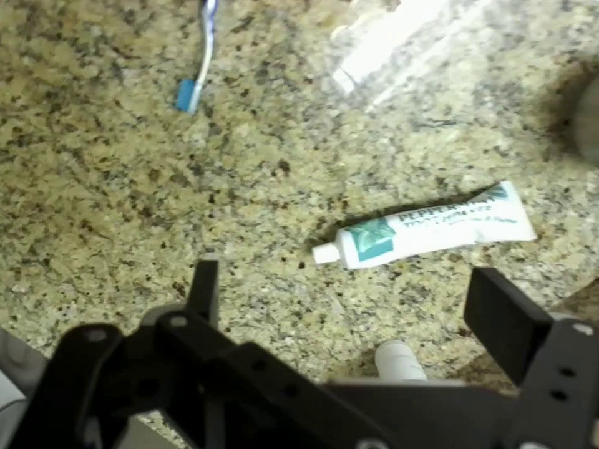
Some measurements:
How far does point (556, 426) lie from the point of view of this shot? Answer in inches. approx. 3.1 inches
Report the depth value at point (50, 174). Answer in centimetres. approx. 36.2 centimetres
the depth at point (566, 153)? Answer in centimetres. approx. 38.6 centimetres
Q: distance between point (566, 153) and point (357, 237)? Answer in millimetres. approx. 181 millimetres
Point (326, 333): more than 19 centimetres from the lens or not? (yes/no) yes
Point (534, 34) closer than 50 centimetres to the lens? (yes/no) yes
